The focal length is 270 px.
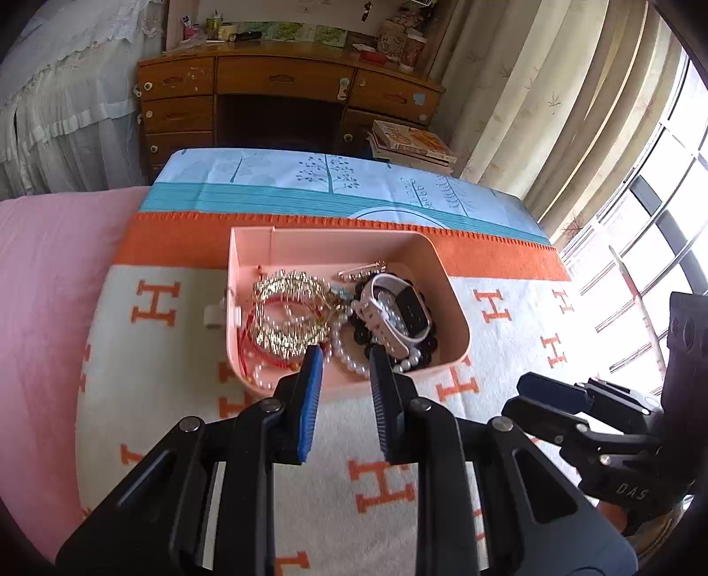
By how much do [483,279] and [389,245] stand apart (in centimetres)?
14.1

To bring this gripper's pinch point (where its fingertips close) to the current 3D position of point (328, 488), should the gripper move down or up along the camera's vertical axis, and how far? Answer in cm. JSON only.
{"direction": "down", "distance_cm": 11.4}

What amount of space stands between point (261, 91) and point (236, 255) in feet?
2.892

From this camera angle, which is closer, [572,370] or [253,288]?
[253,288]

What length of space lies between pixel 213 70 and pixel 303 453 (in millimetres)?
1088

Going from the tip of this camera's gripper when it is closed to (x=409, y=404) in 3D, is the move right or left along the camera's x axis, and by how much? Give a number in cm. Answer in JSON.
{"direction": "right", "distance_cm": 2.0}

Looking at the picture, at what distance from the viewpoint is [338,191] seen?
1.120 ft

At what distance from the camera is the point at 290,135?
1.103 metres

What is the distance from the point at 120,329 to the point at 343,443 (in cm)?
20.9

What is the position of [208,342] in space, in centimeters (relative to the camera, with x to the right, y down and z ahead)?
(-11.1, 5.1, 19.3)

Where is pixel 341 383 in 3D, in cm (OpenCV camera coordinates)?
(-0.4, 8.1, 19.8)

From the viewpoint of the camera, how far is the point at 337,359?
209mm

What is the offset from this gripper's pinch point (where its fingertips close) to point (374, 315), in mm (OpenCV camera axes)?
(21, -7, 72)

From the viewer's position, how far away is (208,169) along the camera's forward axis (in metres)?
0.316

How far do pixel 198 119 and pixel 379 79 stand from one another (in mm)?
701

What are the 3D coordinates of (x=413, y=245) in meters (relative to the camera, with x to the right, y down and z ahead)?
(0.065, -0.032, 0.261)

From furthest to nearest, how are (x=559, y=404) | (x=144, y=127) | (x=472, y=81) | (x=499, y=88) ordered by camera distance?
(x=144, y=127)
(x=472, y=81)
(x=499, y=88)
(x=559, y=404)

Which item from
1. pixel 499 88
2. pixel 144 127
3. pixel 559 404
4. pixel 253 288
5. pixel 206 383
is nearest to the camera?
pixel 559 404

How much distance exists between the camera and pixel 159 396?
0.511 feet

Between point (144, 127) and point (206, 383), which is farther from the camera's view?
point (144, 127)

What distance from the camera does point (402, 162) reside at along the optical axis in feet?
2.534

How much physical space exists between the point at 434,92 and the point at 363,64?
292 mm

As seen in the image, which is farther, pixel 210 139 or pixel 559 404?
pixel 210 139

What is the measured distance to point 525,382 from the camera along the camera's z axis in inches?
5.74

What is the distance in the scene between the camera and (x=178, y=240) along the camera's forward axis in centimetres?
23.9

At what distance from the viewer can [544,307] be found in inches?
12.15

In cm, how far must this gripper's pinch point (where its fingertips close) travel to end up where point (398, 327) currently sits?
11.0
